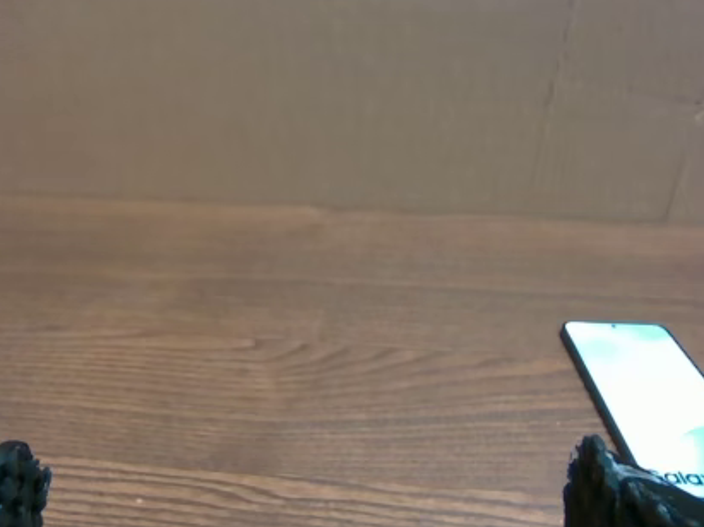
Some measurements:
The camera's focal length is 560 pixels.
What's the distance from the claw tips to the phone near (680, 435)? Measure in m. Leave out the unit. 0.314
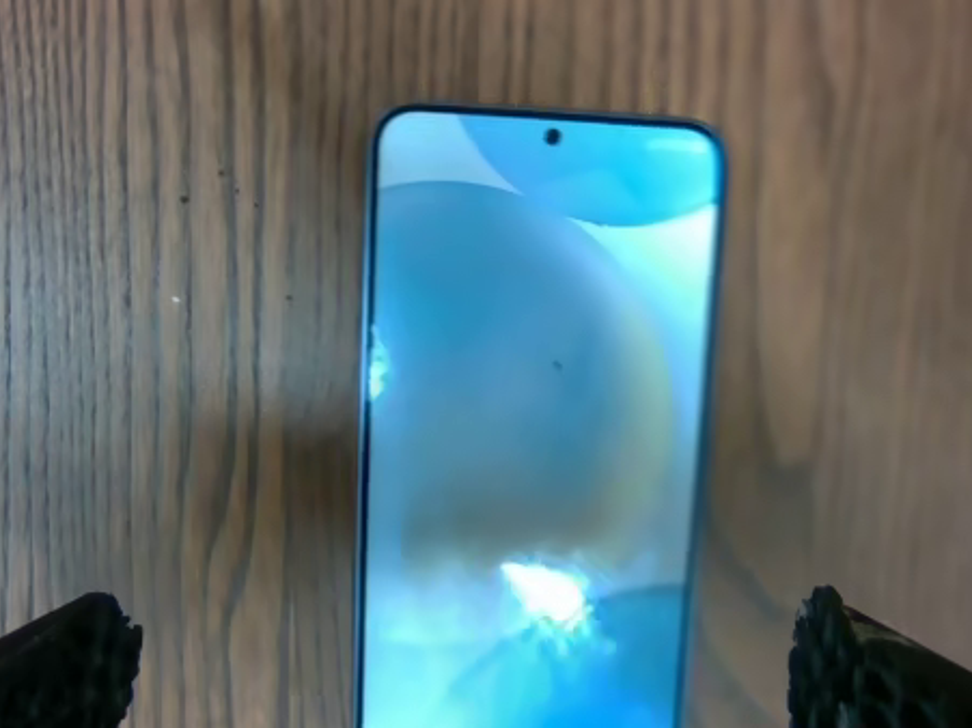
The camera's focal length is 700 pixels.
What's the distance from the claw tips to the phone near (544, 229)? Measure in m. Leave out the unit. 0.089
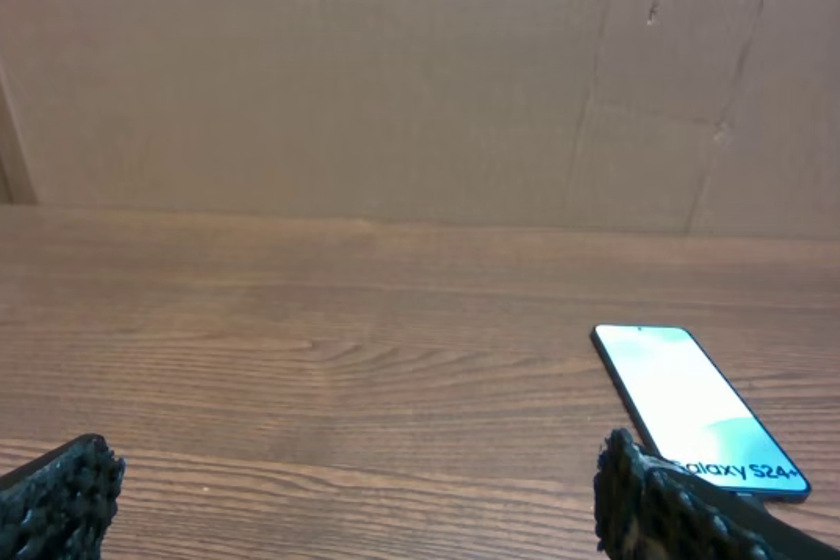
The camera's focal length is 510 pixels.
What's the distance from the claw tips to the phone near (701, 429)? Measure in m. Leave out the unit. 0.315
